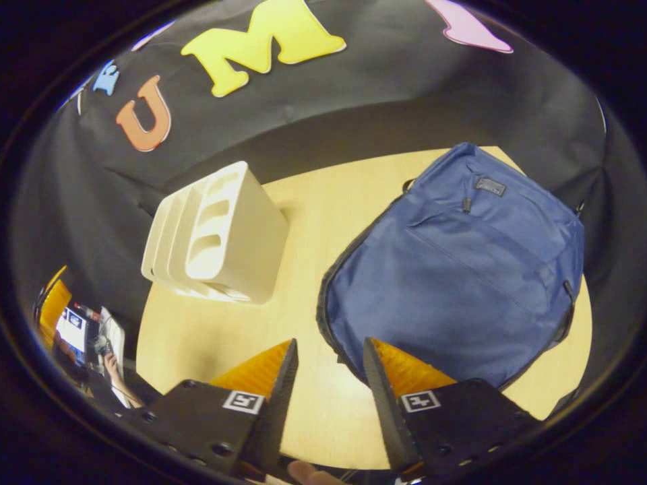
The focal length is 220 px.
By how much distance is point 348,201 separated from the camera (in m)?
0.477

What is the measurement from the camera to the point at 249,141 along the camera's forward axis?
52.9 centimetres

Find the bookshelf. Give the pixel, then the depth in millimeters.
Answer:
(216, 236), 344 millimeters

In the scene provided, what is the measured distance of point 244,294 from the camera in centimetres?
35.5

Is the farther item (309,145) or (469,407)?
(309,145)

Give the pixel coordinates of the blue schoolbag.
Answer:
(459, 269)

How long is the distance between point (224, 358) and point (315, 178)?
1.756 feet

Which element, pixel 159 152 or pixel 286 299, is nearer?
pixel 286 299

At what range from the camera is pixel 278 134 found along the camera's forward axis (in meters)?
0.505

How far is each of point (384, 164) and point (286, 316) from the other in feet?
1.481

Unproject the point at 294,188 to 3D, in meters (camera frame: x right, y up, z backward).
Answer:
(-0.076, 0.165, -0.580)

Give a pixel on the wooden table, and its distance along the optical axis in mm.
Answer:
(304,202), 528 mm

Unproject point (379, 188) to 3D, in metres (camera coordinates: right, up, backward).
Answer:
(0.121, 0.136, -0.467)

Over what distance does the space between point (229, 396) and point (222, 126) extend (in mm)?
659

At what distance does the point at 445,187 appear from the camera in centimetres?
31.7

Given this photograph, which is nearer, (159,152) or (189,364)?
(189,364)

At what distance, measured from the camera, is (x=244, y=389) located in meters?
0.071

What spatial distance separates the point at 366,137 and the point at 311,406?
2.091 ft

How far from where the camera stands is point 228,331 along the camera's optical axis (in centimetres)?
38.7

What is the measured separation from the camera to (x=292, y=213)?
520 millimetres
